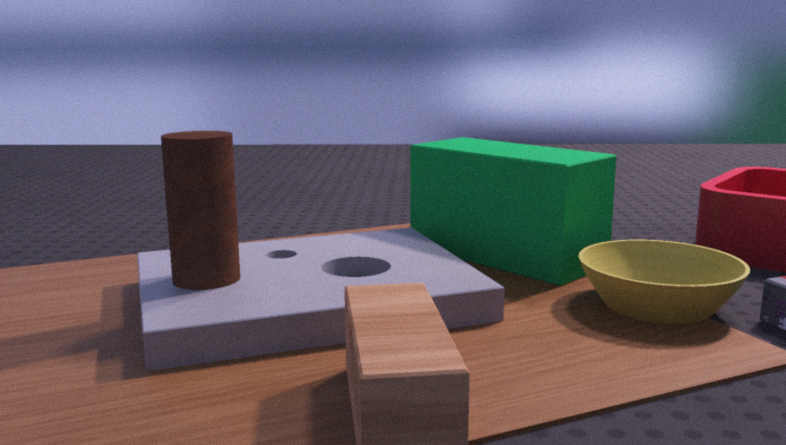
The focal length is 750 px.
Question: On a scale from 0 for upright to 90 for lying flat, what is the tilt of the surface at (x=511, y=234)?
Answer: about 0°

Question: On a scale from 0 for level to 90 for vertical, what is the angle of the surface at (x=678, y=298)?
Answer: about 62°

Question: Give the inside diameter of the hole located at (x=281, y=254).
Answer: about 1.4 centimeters

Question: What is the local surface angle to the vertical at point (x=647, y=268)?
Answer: about 34°

